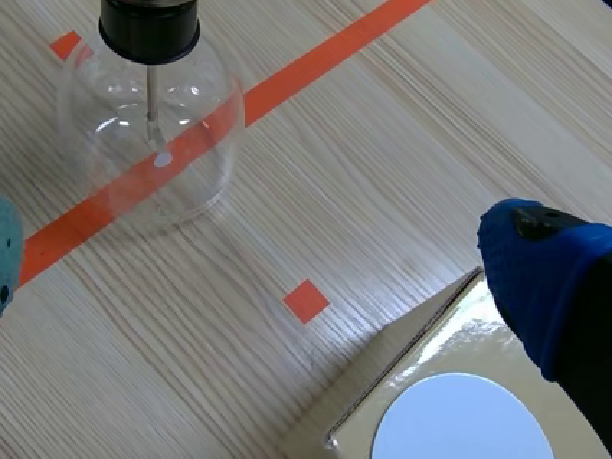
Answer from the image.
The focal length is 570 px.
Depth to the white disc at (x=460, y=446), please. I need it in centimetres. A rough figure will do.
Answer: 20 cm
Point (x=503, y=127) — depth (centimetres)? A rough figure will do.
Answer: 40 cm
Now find how far the white disc at (x=460, y=446) is from point (x=448, y=65). I need it in centimetres. A rough figure will do.
Answer: 29 cm
Which of point (x=448, y=65) and point (x=173, y=78) is at the front, depth-wise?
Answer: point (x=173, y=78)
From where the camera is, is point (x=140, y=81) the more distant one compared to point (x=64, y=407)? (yes/no)
Answer: no
Roughly how far is point (x=140, y=81) from point (x=257, y=415) in the actual scene (centimetres)? A rough figure will do.
Answer: 17 cm
Work out how far point (x=343, y=42) is from the camera's viewpoint. I need it in centimetres. A rough figure will do.
Answer: 40 cm
